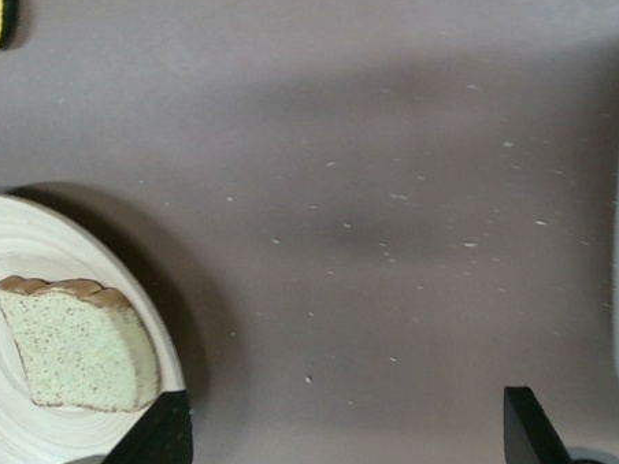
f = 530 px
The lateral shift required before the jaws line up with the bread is 22 cm left.
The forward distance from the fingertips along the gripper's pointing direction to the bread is 23 cm.
